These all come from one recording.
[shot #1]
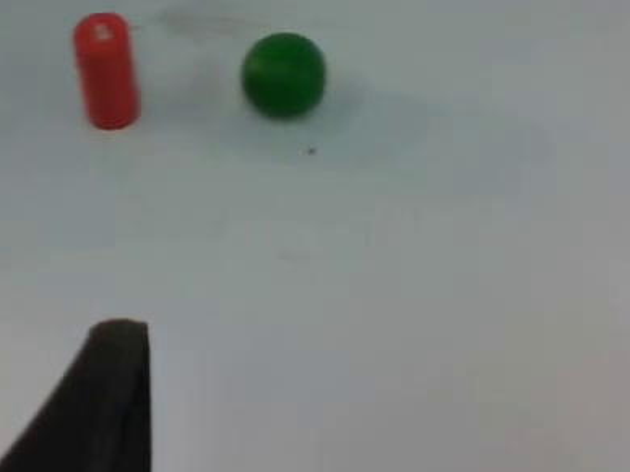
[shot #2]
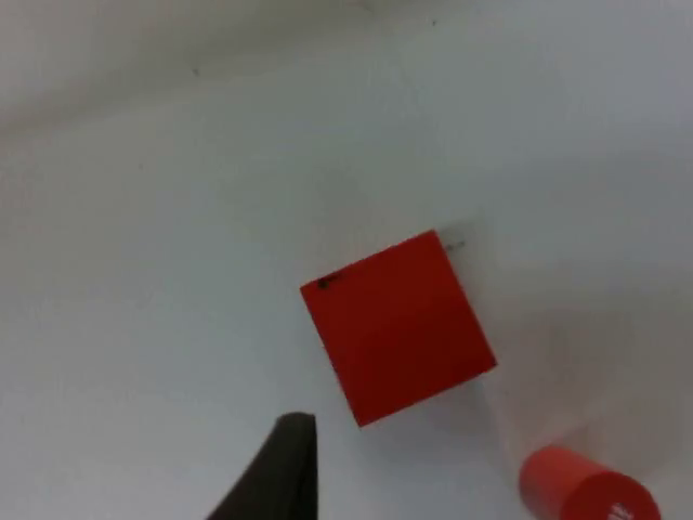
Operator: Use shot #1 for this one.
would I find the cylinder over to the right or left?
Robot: Left
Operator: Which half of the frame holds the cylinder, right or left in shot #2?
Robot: Right
